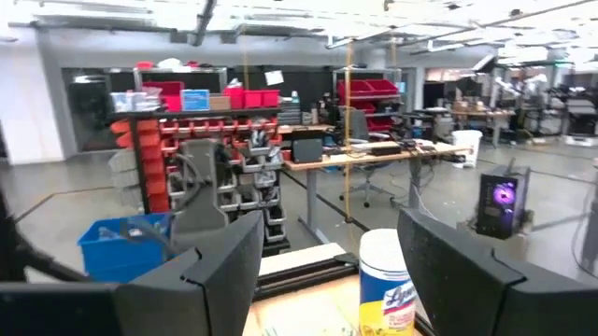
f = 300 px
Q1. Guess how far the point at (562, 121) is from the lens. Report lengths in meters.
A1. about 5.411 meters

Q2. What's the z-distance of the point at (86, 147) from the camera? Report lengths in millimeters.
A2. about 5316 millimeters

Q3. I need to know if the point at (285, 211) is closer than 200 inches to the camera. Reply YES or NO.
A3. YES

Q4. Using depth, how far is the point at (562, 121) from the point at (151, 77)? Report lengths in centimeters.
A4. about 669.6 centimeters

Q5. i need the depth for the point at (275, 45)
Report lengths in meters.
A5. about 5.325 meters

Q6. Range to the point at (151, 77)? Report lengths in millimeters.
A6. about 3509 millimeters

